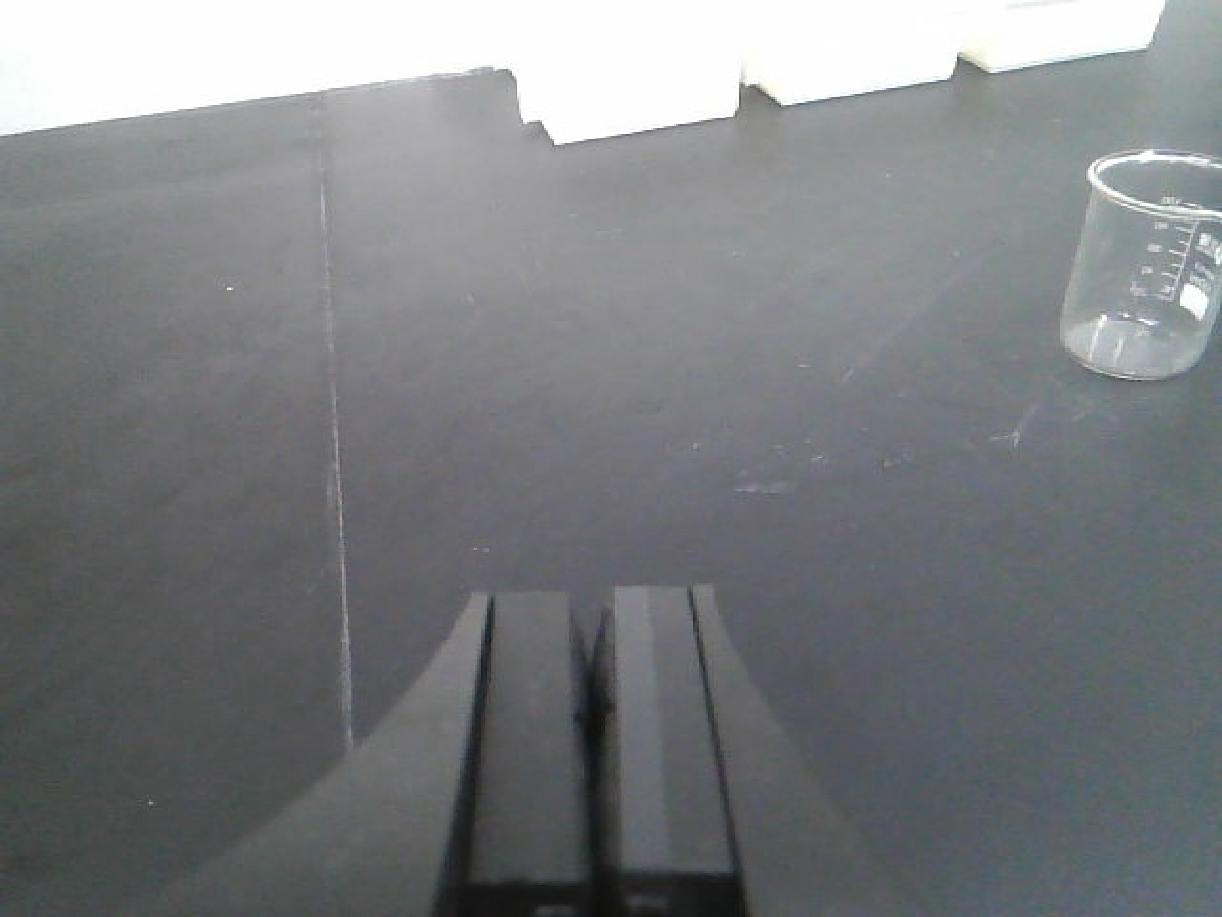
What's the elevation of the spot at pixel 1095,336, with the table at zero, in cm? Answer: 1.7 cm
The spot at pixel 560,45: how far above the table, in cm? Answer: 6.5 cm
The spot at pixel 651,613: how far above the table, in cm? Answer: 14.7 cm
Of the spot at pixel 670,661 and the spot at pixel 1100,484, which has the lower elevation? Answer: the spot at pixel 1100,484
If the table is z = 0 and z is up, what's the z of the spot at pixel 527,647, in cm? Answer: 14.7 cm
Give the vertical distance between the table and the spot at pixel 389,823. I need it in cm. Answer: 15.9 cm
